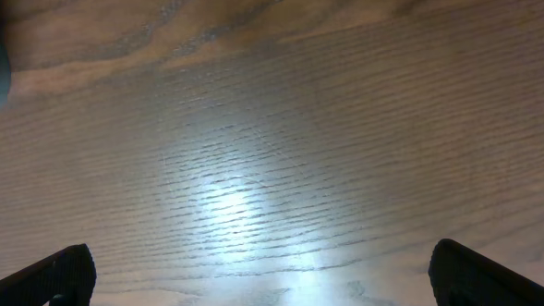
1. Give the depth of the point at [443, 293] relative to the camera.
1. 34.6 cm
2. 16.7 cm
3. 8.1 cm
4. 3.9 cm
3
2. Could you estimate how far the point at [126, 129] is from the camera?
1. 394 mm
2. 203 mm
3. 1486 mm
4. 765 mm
2
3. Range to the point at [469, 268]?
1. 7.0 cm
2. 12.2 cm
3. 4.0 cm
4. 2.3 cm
1
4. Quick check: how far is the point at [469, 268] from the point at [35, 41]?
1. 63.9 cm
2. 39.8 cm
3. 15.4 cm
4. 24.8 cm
4
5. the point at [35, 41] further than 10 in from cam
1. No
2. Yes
1
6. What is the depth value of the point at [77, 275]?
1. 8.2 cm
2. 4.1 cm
1
